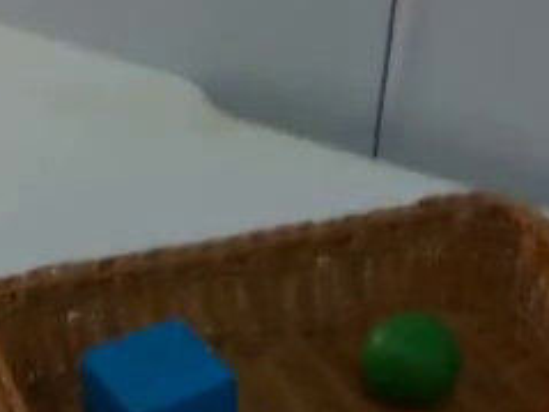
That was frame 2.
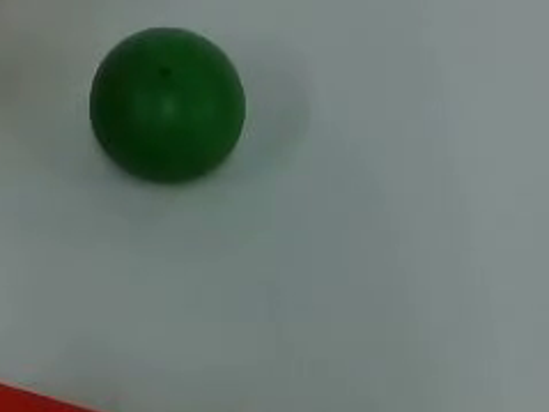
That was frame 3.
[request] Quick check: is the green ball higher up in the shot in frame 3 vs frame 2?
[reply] Yes
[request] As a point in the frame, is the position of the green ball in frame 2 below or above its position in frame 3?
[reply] Below
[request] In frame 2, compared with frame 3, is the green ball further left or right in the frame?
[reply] Right
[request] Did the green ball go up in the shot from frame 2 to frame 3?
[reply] Yes
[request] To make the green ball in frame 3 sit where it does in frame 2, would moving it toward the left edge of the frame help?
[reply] No
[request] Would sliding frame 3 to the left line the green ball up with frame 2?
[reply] No
